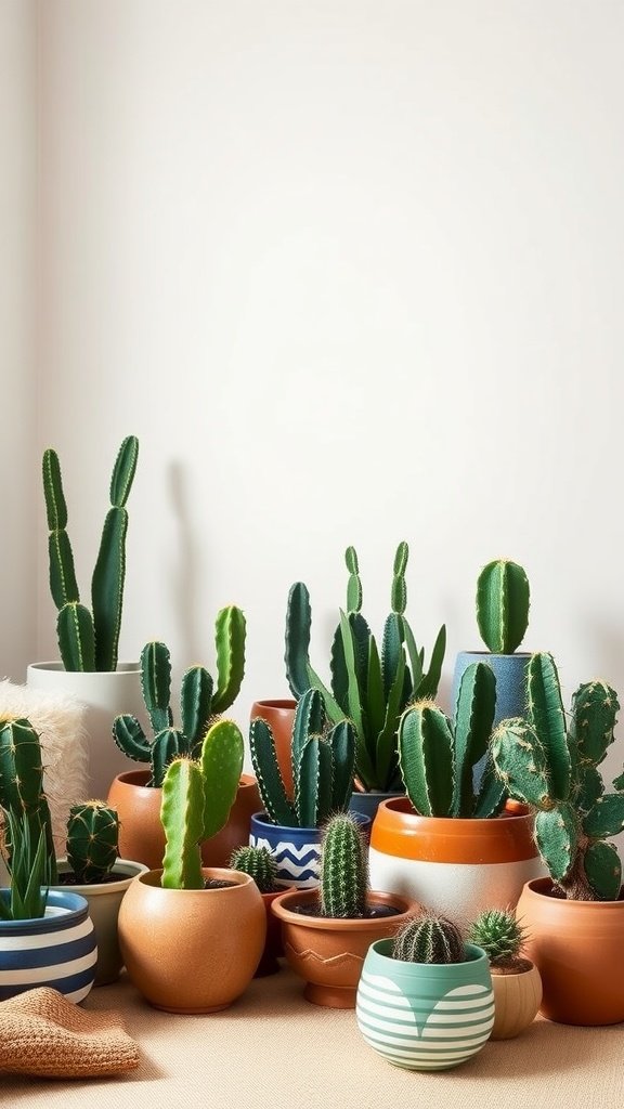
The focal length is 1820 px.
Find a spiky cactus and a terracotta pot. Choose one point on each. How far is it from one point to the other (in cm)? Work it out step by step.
Spiky cactus: pixel (365, 668), depth ≈ 178.6 cm
Terracotta pot: pixel (454, 858), depth ≈ 154.4 cm
Offset across the image ≈ 16.0 cm
Depth offset = 178.6 − 154.4 = 24.2 cm
Total distance = √(offset across the image² + depth offset²) = √(16.0² + 24.2²) = 29.0 cm
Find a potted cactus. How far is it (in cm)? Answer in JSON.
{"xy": [93, 622], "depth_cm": 190.5}
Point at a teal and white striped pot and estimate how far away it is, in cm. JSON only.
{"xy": [426, 1008], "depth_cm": 138.5}
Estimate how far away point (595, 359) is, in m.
1.817
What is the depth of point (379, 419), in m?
1.914
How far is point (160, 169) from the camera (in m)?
2.008
